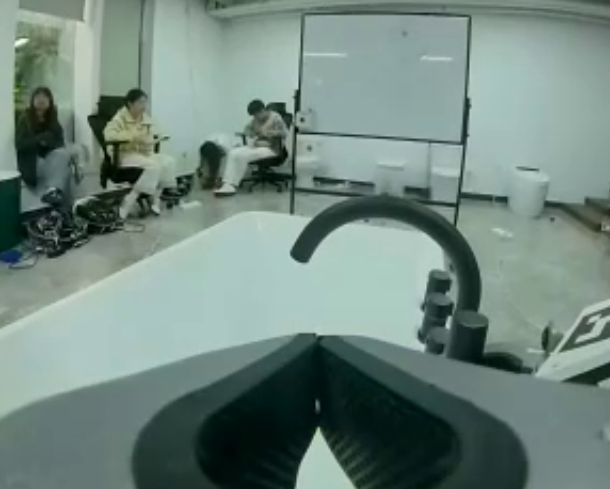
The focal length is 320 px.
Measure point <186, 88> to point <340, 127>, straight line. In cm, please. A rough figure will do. about 278 cm
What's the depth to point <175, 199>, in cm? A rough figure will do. about 320 cm
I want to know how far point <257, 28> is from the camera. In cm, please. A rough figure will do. about 390 cm
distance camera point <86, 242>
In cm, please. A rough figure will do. about 217 cm
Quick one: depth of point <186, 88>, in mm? about 3820 mm
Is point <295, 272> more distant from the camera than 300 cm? no
